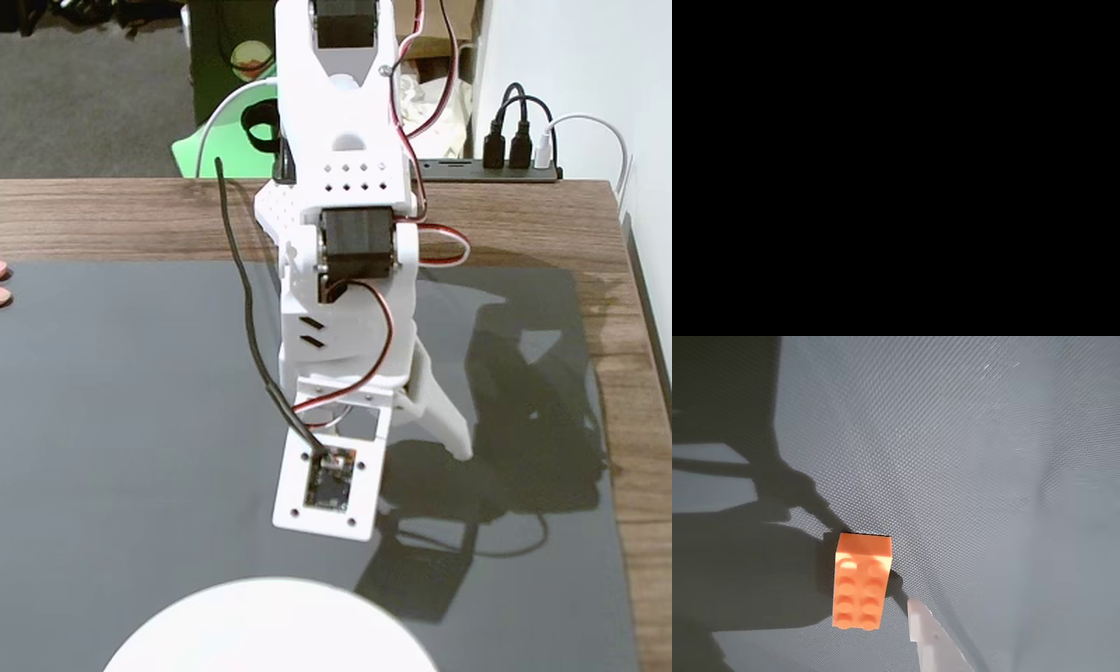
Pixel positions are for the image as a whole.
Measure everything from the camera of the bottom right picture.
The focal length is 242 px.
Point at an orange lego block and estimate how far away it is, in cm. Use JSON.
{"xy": [860, 582], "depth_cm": 9.2}
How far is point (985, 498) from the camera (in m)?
0.095
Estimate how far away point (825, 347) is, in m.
0.072
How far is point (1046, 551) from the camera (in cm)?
10.6
